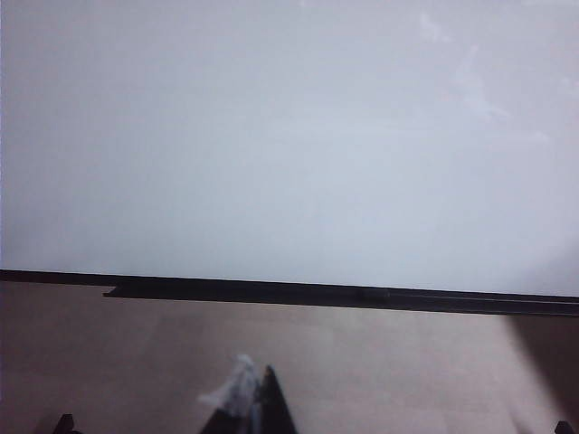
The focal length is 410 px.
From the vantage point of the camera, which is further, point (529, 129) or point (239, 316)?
point (239, 316)

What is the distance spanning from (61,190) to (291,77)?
393mm

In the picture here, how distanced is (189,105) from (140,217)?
0.199 metres

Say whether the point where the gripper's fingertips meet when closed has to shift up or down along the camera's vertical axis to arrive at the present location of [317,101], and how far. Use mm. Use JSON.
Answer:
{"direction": "up", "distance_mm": 189}

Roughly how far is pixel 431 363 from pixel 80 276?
1.921ft

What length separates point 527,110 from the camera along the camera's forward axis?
20.04 inches

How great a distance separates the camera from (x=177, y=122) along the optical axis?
564 millimetres

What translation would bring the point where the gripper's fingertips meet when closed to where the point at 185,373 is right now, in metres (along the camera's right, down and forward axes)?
(-0.138, 0.169, 0.453)

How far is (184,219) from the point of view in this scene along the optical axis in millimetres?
632

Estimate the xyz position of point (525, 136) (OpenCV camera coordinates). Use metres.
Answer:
(0.289, -0.103, 0.524)

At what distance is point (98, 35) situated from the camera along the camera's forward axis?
52.5 cm

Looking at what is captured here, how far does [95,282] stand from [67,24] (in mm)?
408

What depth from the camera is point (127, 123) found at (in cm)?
57.2

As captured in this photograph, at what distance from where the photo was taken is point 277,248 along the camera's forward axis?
639 millimetres

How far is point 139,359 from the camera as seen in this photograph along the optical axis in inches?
22.51

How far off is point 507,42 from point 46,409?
2.323 feet

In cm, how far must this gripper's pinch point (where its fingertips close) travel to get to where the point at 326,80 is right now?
47.6

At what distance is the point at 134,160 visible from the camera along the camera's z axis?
0.596 m

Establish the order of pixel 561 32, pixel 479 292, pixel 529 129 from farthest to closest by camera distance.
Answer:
pixel 479 292, pixel 529 129, pixel 561 32

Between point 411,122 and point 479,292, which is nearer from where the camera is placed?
point 411,122

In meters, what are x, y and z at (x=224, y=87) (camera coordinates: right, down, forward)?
(-0.094, -0.171, 0.537)

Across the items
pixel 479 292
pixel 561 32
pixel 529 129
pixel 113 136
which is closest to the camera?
pixel 561 32

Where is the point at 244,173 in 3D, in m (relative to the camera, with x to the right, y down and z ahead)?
(-0.075, -0.064, 0.588)

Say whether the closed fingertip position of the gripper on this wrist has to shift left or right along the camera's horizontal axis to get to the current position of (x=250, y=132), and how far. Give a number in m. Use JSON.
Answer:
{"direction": "left", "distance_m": 0.055}

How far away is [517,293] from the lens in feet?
2.067

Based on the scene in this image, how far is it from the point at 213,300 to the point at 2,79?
437 mm

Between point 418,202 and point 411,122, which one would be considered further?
point 418,202
